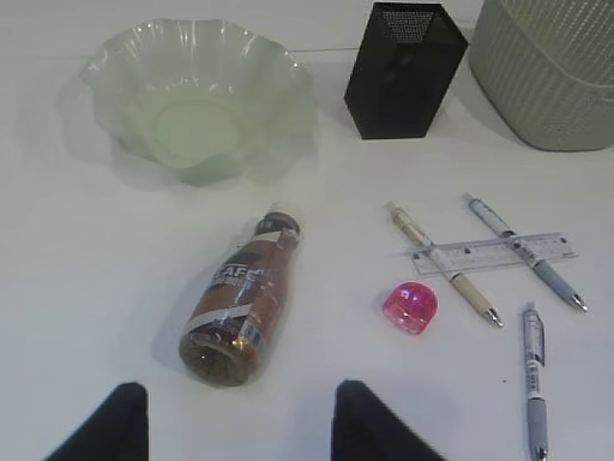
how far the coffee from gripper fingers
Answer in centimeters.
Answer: around 28.1cm
